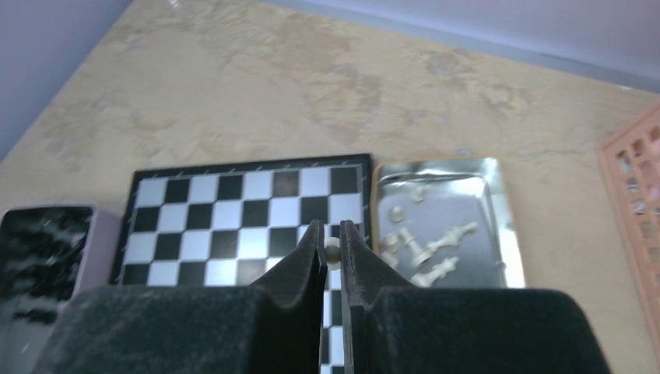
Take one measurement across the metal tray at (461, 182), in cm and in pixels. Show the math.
Real span ≈ 12.7 cm
Edges: (372, 225), (511, 221)
Apparent span = √((511 - 372)² + (225 - 221)²) = 139 px
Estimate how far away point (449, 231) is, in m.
0.33
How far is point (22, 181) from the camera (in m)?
0.43
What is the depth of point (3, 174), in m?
0.44
